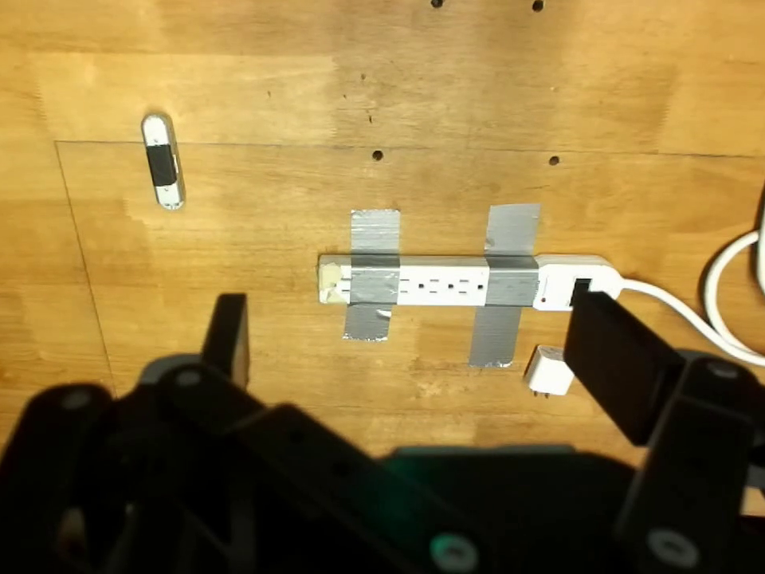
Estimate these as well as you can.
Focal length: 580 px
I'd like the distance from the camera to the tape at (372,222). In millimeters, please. The tape at (372,222) sits 574 mm from the camera.
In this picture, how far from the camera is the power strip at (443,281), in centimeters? The depth of the power strip at (443,281) is 57.0 cm.
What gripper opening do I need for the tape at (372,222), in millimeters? The tape at (372,222) measures 46 mm across.
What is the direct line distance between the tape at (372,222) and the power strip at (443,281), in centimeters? The distance of the tape at (372,222) from the power strip at (443,281) is about 9.1 cm.
